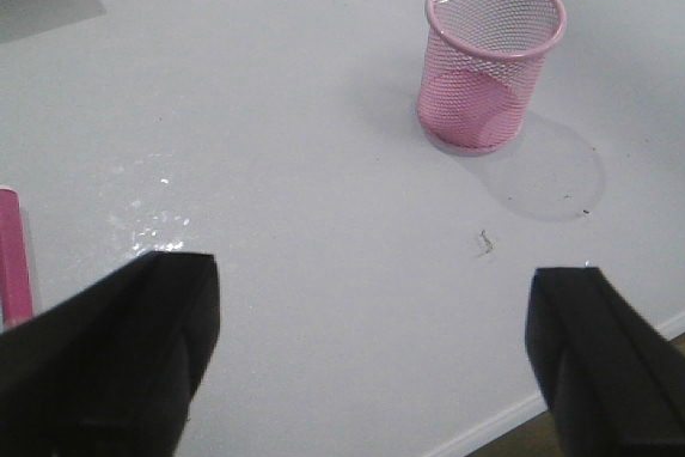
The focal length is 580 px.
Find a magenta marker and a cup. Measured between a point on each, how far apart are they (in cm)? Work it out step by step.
Magenta marker: pixel (13, 269), depth ≈ 35.2 cm
Cup: pixel (490, 61), depth ≈ 35.4 cm
Gap across the image ≈ 31.1 cm
Depth gap = 35.4 - 35.2 = 0.2 cm
Straight-line distance = √(gap across the image² + depth gap²) = √(31.1² + 0.2²) = 31.1 cm
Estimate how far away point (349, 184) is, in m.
0.412
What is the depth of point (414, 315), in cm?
35.8
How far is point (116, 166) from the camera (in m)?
0.412
